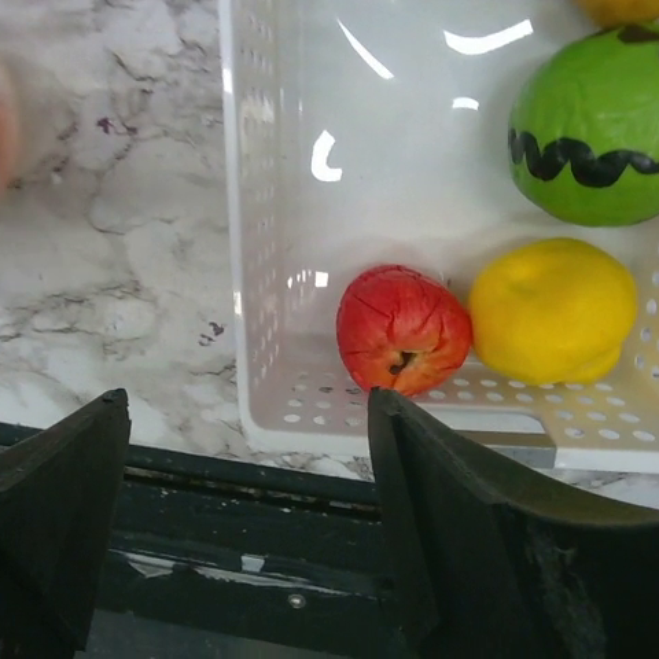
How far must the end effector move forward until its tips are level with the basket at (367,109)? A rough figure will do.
~7 inches
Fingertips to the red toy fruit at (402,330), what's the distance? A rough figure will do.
~5 inches
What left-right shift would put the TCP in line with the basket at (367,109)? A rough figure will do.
right 2 inches
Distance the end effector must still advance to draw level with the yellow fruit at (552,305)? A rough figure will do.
~3 inches
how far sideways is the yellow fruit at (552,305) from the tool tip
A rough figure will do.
right 5 inches
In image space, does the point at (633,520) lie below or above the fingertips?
below
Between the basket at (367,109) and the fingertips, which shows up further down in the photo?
the fingertips
